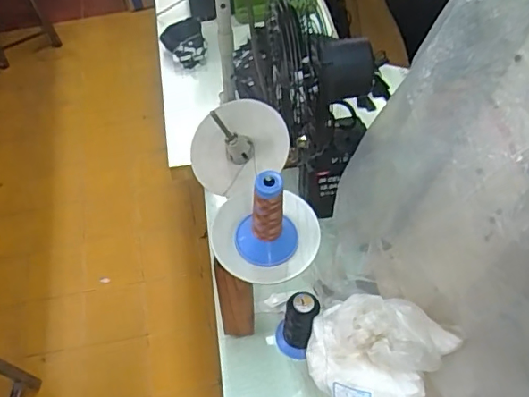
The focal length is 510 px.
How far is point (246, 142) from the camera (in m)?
0.617
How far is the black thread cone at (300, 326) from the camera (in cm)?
71.8
